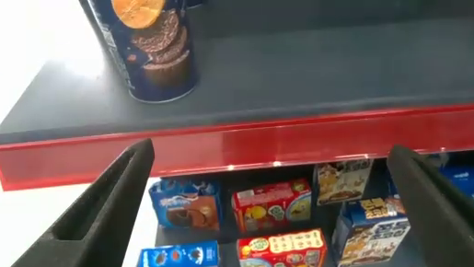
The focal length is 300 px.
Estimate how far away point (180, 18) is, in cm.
21.9
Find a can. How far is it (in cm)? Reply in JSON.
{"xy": [143, 24], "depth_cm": 20.6}
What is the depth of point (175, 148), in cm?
24.0
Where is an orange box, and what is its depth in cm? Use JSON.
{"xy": [284, 253], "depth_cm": 49.8}
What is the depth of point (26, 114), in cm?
24.6
